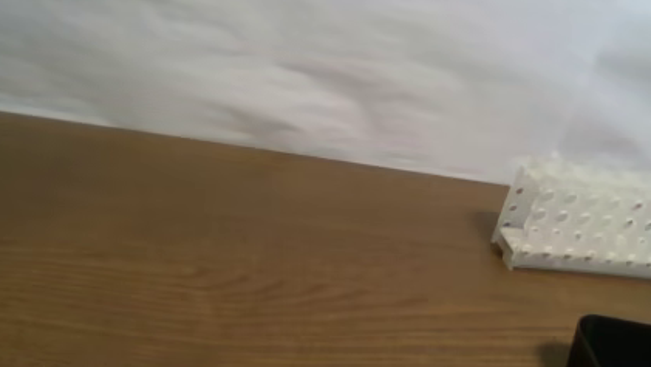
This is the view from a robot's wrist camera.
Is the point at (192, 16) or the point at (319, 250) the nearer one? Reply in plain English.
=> I'd say the point at (319, 250).
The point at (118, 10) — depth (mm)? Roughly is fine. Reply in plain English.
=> About 576 mm from the camera.
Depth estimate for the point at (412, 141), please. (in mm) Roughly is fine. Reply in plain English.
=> The camera is 636 mm from the point at (412, 141).
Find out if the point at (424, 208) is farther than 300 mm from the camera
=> Yes.
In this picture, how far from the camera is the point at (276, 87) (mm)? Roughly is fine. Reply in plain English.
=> About 611 mm.
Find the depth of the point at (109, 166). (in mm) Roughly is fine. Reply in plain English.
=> Depth: 542 mm.
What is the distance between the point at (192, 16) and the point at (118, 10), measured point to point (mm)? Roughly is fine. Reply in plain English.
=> approx 85 mm
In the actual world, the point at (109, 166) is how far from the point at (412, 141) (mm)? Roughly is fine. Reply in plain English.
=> The distance is about 357 mm.
